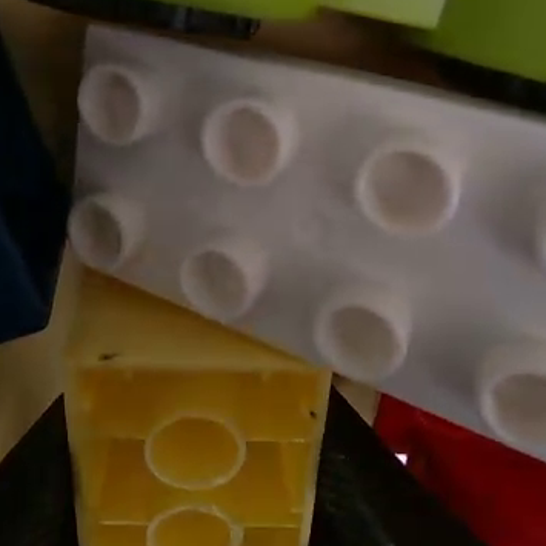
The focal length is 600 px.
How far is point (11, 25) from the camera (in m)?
0.086
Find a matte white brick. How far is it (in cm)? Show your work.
Position in the image: (314, 233)
Endpoints: (336, 369), (399, 83)
Size in pixels = sqrt((399 - 336)**2 + (369 - 83)**2) = 293 px
Real size ~ 2.9 cm
Depth = focal length * real size / size in pixels = 600 * 2.9 / 293 = 5.9 cm
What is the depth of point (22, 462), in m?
0.068
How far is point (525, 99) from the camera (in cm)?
5.7
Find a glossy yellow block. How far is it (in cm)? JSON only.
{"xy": [194, 454], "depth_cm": 7.3}
